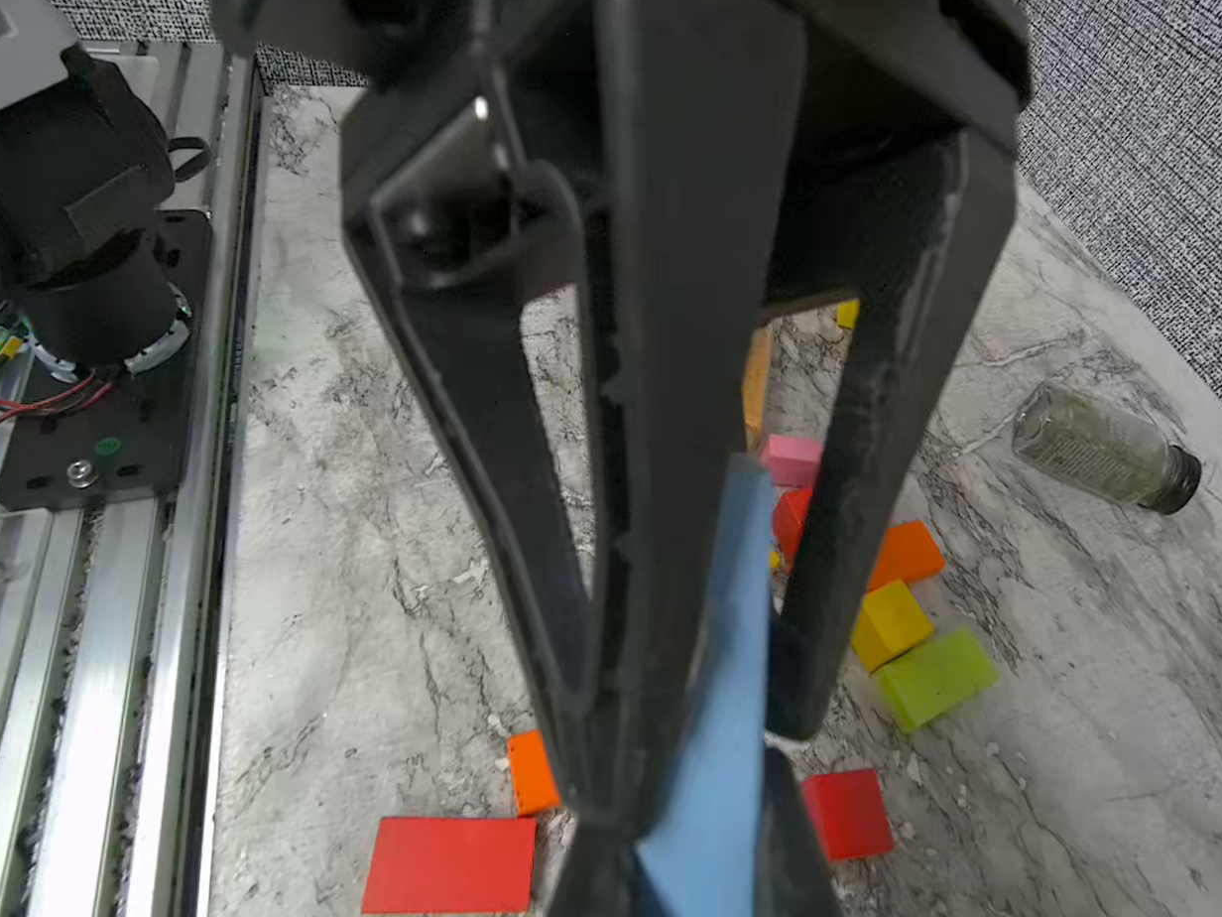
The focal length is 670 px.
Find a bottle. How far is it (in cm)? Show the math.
Pixel: (1106, 450)
Edge pixels: (1088, 492), (1123, 410)
Apparent size = sqrt((1123 - 1088)**2 + (492 - 410)**2) = 89 px
True size ~ 5.7 cm
Depth = focal length * true size / apparent size = 670 * 5.7 / 89 = 42.9 cm
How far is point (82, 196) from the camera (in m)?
0.28
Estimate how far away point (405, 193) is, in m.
0.08
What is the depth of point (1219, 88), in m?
0.57
